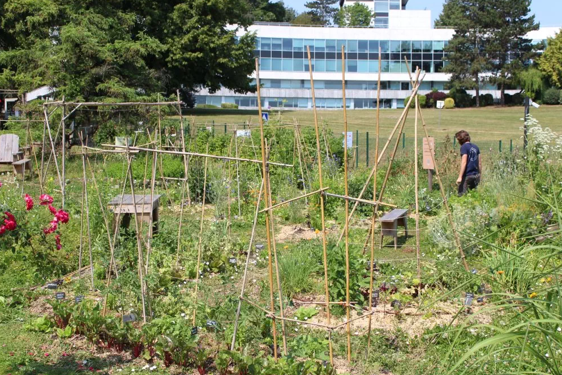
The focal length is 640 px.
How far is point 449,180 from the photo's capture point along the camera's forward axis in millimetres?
11513

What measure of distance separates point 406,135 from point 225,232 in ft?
46.1

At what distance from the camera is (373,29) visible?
161 feet

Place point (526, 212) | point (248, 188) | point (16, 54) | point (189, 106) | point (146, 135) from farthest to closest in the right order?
point (189, 106), point (16, 54), point (146, 135), point (248, 188), point (526, 212)

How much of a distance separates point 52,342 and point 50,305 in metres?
0.93

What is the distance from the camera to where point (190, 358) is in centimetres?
468

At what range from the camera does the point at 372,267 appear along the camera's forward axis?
4.49m

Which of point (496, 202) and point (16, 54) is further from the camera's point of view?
point (16, 54)

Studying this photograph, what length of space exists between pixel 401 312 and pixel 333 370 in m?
1.66

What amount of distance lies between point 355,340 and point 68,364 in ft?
7.26

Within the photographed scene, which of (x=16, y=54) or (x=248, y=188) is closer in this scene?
(x=248, y=188)

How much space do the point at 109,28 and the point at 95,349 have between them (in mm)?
16828

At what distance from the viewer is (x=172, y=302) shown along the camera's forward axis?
559cm

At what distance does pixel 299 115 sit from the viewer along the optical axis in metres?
33.4

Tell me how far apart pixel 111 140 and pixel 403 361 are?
14429 millimetres

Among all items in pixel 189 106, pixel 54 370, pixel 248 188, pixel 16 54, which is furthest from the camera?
pixel 189 106

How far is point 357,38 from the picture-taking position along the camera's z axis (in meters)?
49.4

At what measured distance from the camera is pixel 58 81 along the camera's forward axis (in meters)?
18.4

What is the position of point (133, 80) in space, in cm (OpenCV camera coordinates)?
(-451, -327, 1964)

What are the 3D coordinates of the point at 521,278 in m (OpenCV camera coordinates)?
(2.23, 0.84, 5.82)

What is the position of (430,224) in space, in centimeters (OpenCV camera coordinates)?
(192, 47, 808)

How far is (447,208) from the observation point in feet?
20.3

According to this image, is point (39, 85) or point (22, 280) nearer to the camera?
point (22, 280)
